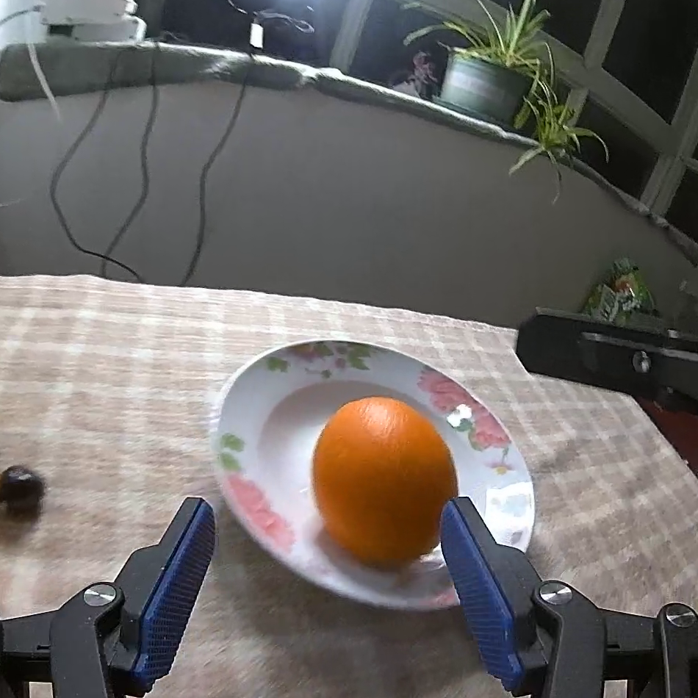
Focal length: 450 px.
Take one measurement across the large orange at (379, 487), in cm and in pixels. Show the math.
True size ~ 7.0 cm
Edge pixels: (353, 555), (410, 407)
Size in the image = sqrt((410 - 353)**2 + (555 - 407)**2) = 159 px
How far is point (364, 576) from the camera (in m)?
0.183
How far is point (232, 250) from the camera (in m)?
0.639
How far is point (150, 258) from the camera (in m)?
0.597
